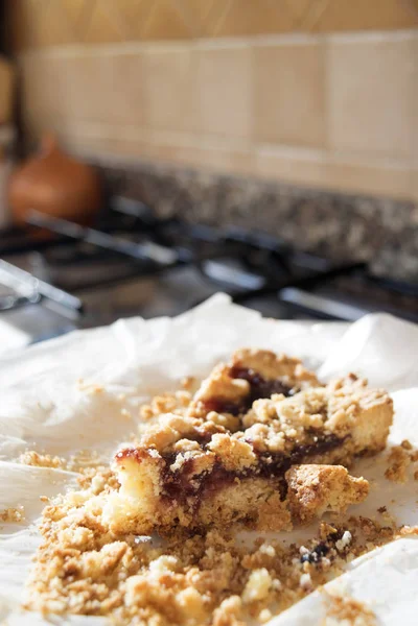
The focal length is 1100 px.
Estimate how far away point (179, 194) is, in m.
1.31
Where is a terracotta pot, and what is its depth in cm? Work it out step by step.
Position in the image: (54, 186)
Edge pixels: (10, 178), (101, 194)
Size in the image = sqrt((101 - 10)^2 + (194 - 178)^2) = 92 px
Physical size ≈ 11.5 cm
Distance = focal length * physical size / size in the image = 1100 * 11.5 / 92 = 137.5 cm
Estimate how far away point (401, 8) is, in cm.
93.6
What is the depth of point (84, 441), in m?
0.75
